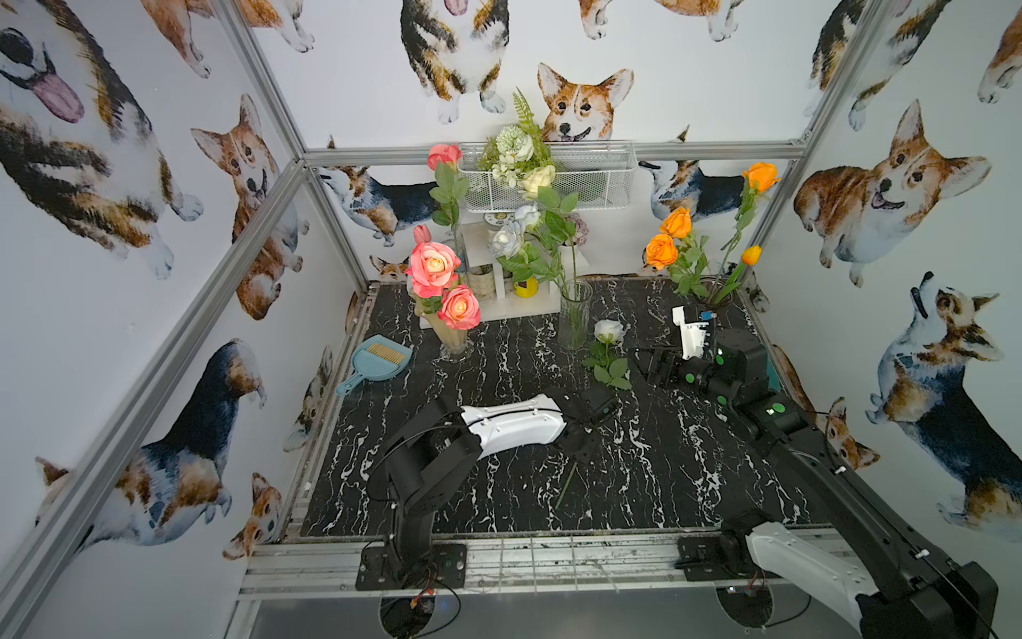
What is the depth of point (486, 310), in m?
1.163
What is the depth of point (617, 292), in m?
1.221
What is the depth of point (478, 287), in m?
1.157
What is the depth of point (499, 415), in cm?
54.7
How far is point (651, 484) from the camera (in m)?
0.851
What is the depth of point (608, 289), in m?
1.227
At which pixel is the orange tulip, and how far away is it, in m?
(752, 254), 0.857 m
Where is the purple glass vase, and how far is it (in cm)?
(711, 293), 95.0 cm
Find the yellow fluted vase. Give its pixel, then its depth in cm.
(455, 347), 104.0 cm
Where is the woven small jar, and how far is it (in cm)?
(481, 278), 113.6 cm
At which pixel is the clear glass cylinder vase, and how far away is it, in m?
(575, 298), 0.999 m
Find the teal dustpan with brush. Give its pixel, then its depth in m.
(377, 358), 1.046 m
